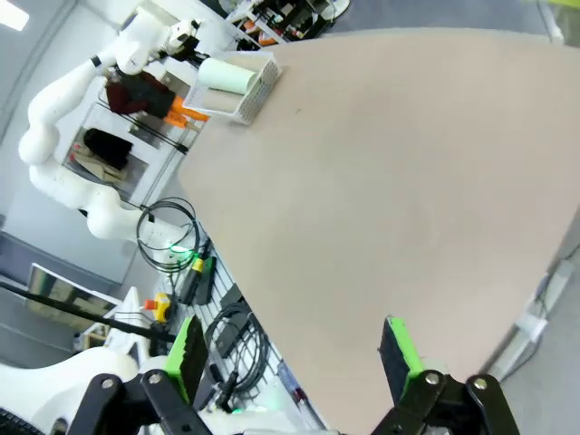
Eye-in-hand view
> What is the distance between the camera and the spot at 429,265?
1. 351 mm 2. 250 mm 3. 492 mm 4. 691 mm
1
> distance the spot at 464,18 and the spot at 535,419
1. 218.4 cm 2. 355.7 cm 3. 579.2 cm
1
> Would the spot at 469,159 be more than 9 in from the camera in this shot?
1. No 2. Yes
2
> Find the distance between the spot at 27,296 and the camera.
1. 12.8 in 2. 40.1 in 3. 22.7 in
3
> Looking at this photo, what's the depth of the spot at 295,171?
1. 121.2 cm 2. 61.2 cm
2
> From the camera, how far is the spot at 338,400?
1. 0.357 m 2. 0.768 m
1
